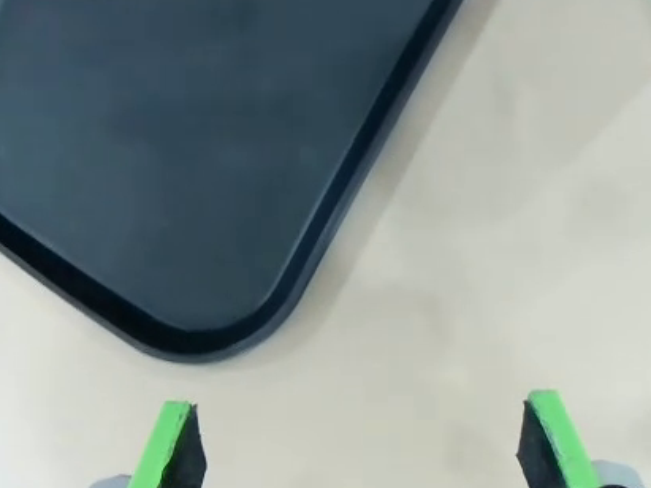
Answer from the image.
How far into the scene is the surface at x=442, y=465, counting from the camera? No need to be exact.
24 cm
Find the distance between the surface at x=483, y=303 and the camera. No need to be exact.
24 cm
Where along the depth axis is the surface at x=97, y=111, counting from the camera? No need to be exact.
27 cm
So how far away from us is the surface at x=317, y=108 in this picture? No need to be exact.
25 cm
